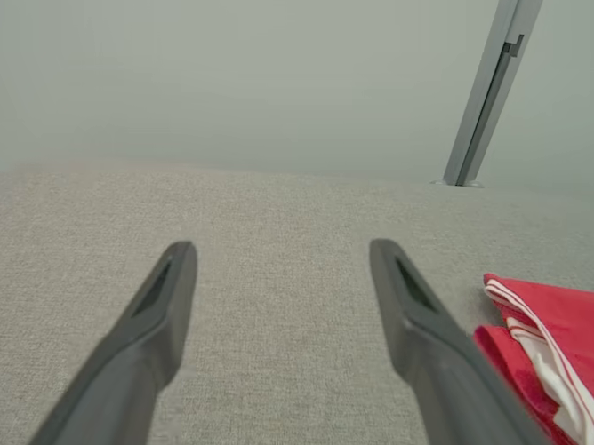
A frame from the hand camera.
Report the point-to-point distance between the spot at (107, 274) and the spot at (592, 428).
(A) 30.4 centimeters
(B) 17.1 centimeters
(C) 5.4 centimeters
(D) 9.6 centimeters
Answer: (A)
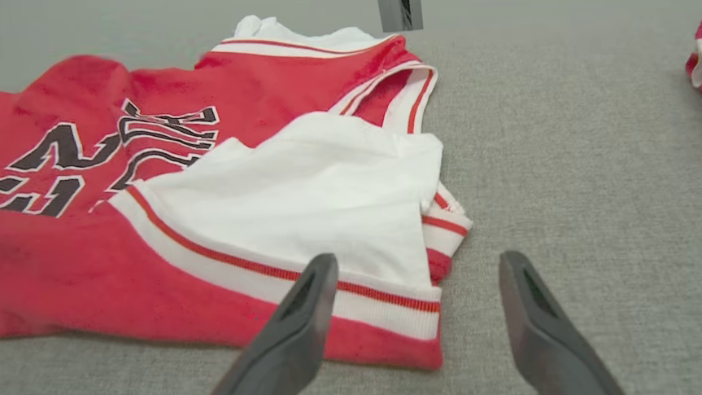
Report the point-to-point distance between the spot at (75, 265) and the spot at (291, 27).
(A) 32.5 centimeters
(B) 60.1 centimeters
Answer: (B)
